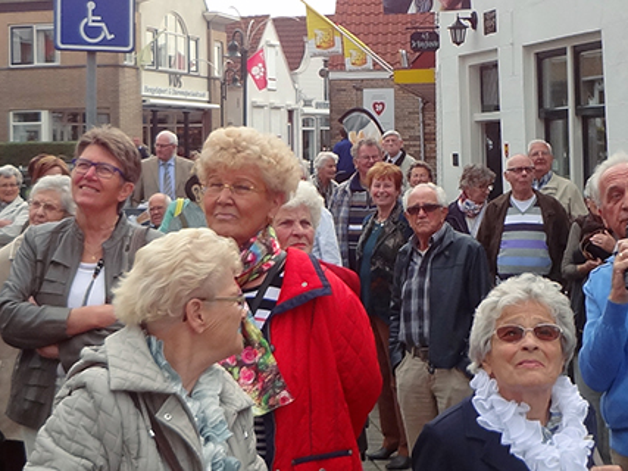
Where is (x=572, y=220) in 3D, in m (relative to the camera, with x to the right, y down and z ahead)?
(1.66, -0.10, 9.11)

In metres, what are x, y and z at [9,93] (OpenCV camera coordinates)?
(-9.55, -4.45, 44.72)

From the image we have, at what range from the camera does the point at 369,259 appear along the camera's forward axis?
8817 mm

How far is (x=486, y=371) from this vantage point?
3755 mm

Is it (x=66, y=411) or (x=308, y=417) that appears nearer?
(x=66, y=411)

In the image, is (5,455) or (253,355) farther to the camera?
(5,455)

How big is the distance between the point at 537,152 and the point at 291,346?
6734 millimetres

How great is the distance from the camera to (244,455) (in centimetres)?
332

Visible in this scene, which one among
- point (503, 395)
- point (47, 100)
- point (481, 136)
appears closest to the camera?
point (503, 395)

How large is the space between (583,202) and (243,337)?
712 centimetres

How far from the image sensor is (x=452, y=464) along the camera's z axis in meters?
3.53

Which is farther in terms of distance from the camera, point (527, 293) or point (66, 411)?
point (527, 293)

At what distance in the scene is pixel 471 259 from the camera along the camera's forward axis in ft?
23.6

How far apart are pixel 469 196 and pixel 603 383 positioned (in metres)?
4.92

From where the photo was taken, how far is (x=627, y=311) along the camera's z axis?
4.58 metres

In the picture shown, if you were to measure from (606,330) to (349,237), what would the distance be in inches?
251

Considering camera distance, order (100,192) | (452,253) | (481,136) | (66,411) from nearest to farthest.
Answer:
1. (66,411)
2. (100,192)
3. (452,253)
4. (481,136)

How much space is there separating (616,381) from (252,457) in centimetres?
177

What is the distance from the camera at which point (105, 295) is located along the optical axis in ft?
15.1

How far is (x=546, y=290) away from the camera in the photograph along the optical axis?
150 inches

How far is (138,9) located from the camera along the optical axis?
46.8 m

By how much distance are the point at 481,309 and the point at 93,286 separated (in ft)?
4.56

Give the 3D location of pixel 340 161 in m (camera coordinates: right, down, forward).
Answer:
(0.40, -1.13, 21.65)
